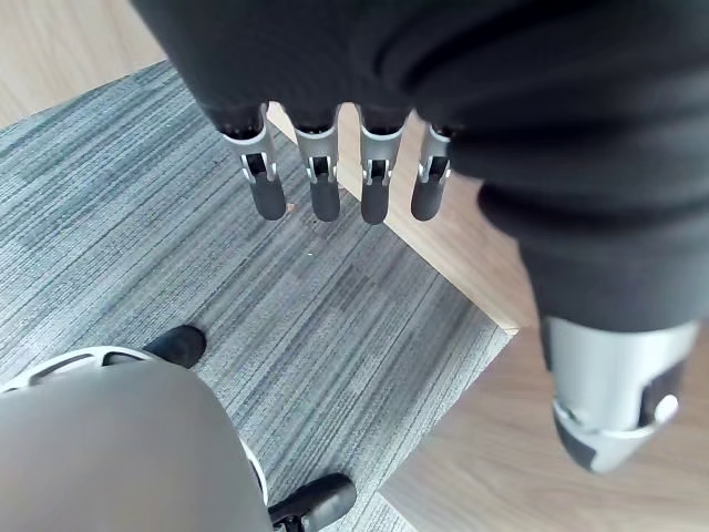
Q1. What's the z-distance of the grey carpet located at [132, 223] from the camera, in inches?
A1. 21.7 in

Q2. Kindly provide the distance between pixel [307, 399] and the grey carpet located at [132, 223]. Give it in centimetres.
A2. 41.3 cm

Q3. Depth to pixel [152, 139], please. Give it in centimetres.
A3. 58.7 cm

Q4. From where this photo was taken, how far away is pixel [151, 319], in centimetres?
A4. 53.2 cm

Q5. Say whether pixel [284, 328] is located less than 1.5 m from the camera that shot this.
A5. yes

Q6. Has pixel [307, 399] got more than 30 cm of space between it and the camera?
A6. yes

